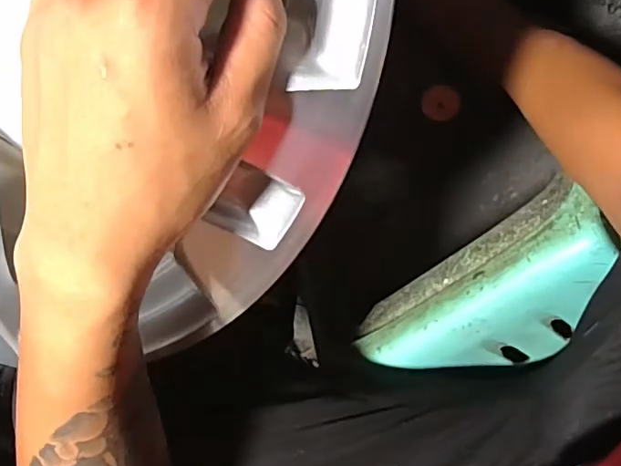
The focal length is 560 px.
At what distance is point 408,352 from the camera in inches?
17.49

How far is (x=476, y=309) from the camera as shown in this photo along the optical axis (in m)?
0.408

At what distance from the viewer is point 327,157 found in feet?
0.690

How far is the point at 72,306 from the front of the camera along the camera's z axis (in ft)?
0.600

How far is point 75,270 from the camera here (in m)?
0.178

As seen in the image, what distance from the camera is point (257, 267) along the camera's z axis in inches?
9.72

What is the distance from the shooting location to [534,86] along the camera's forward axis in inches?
13.81

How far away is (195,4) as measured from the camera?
0.510ft
